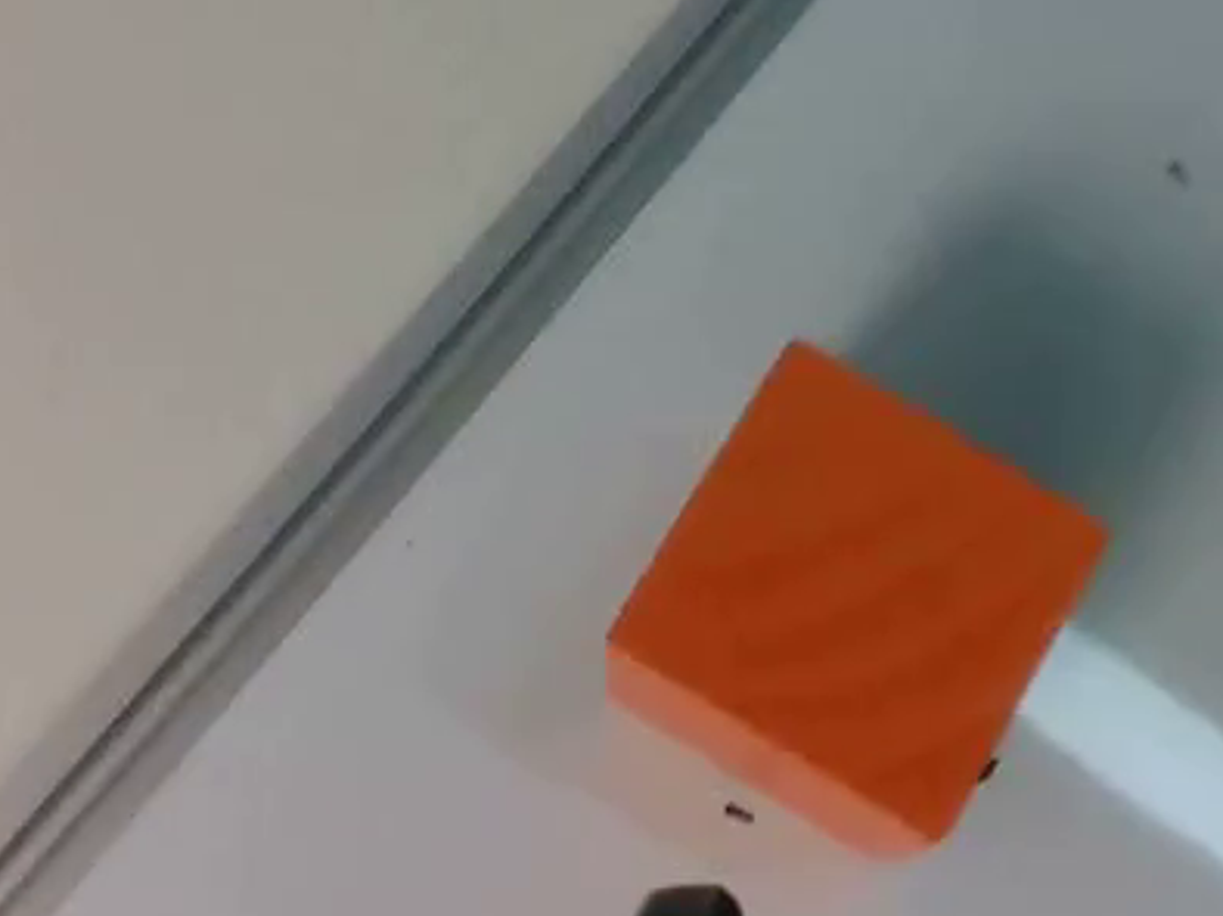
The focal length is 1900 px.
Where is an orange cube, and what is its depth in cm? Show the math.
Pixel: (839, 625)
Edge pixels: (684, 507), (1014, 705)
Apparent size = √((1014 - 684)² + (705 - 507)²) = 385 px
Actual size ≈ 4.9 cm
Depth = focal length × actual size / apparent size = 1900 × 4.9 / 385 = 24.2 cm
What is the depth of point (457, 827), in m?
0.280
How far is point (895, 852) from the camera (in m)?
0.261
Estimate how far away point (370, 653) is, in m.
0.285
